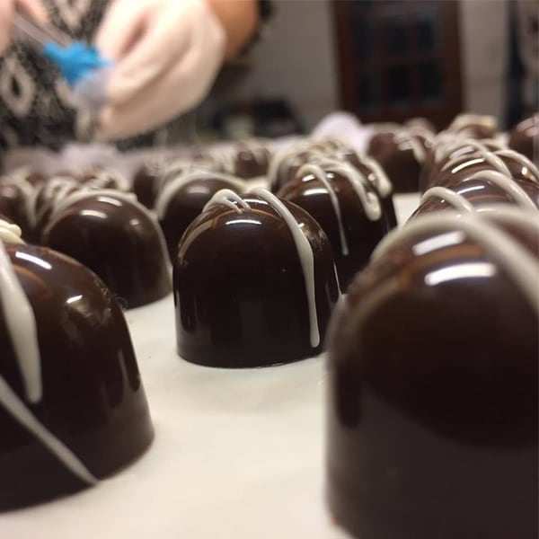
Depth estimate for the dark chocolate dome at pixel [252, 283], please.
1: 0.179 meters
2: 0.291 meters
1

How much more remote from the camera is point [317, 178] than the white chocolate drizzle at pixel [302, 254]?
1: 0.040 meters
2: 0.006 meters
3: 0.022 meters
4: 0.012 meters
1

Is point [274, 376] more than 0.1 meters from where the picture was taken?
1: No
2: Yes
2

